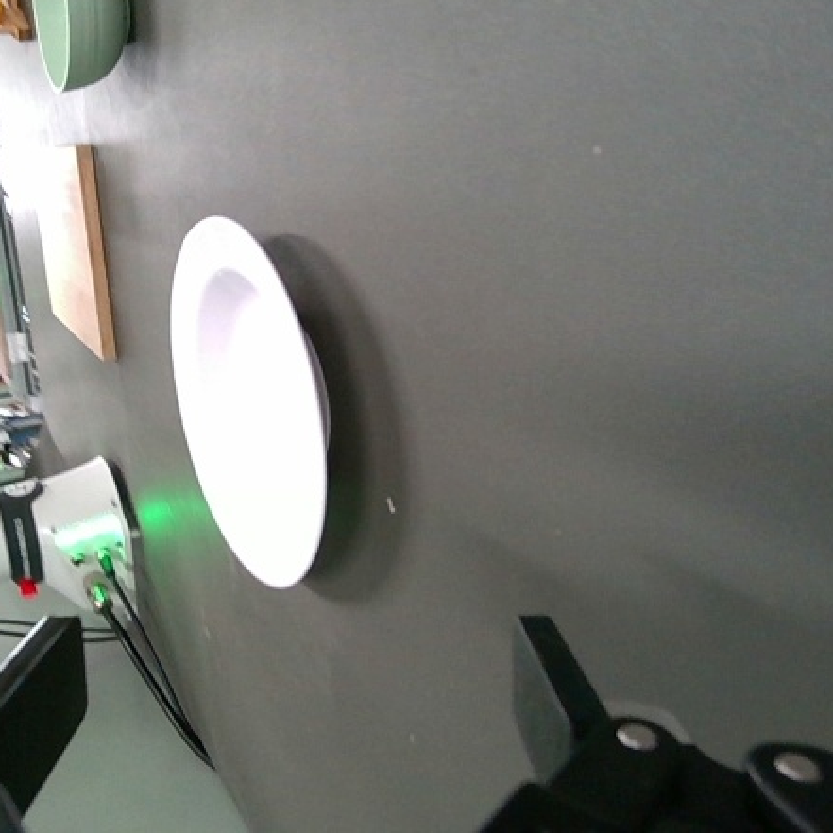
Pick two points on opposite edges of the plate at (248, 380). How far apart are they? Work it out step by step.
Physical span ≈ 20.9 cm
Edges: (209, 217), (294, 584)
Span in pixels = sqrt((294 - 209)^2 + (584 - 217)^2) = 377 px
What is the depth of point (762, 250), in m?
0.183
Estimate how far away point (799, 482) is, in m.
0.184
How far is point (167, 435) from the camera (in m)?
0.703
